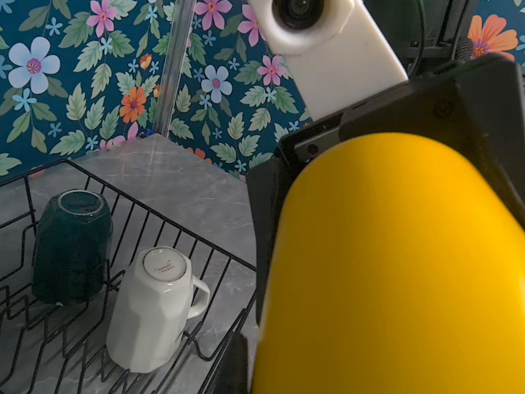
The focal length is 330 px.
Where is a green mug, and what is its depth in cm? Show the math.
Location: (73, 229)
Edges: (66, 305), (78, 190)
Span in the image = sqrt((78 - 66)**2 + (305 - 190)**2) = 116 px
True span ~ 13.2 cm
Distance = focal length * true span / span in the image = 330 * 13.2 / 116 = 37.6 cm
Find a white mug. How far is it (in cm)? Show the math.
Location: (158, 282)
Edges: (119, 287), (182, 331)
Span in the image = sqrt((182 - 119)**2 + (331 - 287)**2) = 77 px
True span ~ 8.0 cm
Distance = focal length * true span / span in the image = 330 * 8.0 / 77 = 34.3 cm
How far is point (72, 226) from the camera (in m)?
0.363
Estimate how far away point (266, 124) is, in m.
0.837
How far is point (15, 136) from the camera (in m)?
0.561
